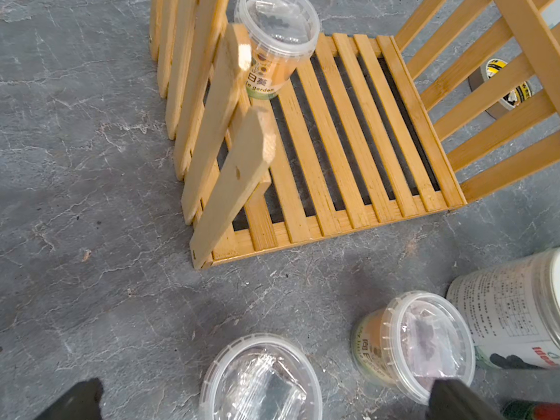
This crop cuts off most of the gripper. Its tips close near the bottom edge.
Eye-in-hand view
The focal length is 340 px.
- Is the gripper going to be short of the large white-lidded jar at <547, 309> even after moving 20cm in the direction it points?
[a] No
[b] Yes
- [a] No
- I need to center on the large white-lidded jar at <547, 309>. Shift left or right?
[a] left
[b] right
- [b] right
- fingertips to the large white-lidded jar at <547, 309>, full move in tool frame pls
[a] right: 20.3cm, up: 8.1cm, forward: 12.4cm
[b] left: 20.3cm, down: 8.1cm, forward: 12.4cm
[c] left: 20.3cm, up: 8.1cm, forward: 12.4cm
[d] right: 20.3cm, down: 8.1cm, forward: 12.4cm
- [d] right: 20.3cm, down: 8.1cm, forward: 12.4cm
